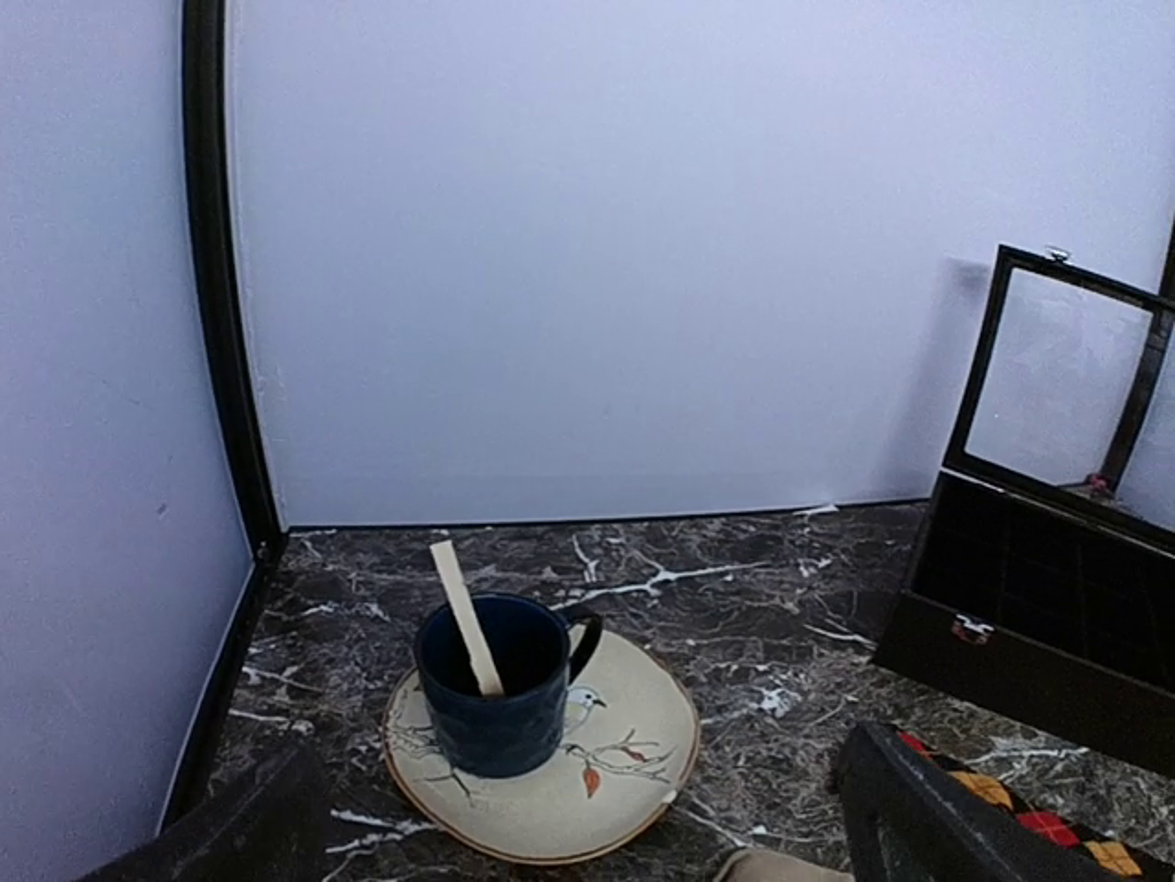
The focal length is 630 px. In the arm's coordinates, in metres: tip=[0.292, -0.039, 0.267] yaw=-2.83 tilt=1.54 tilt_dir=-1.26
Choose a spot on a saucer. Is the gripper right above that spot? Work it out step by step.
Saucer: at (621, 763)
Spot straight below the gripper: below the picture
Gap right in the picture ≈ 0.041 m
Gap up in the picture ≈ 0.178 m
Picture right, in the arm's axes = (cos(yaw), sin(yaw)) = (cos(-2.83), sin(-2.83)) = (-0.952, -0.307)
Picture up, in the arm's axes = (-sin(yaw), cos(yaw)) = (0.307, -0.952)
Move = gap right × picture right + gap up × picture up = 0.041 × (-0.952, -0.307) + 0.178 × (0.307, -0.952) = (0.016, -0.182) m
Target = tip + move = (0.292, -0.039) + (0.016, -0.182) = (0.308, -0.221) m
Length of the move = √(0.016² + (-0.182)²) = 0.183 m
Lined up (within 0.02 m)? 0.183 ≥ 0.02, so no
